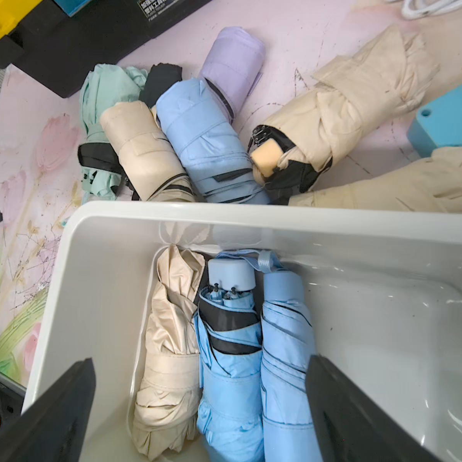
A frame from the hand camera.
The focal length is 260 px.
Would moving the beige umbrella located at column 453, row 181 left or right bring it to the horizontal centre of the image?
Left.
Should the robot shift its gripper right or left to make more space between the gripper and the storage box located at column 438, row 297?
Left.
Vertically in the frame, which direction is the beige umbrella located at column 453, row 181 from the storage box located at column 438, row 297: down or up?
Up.
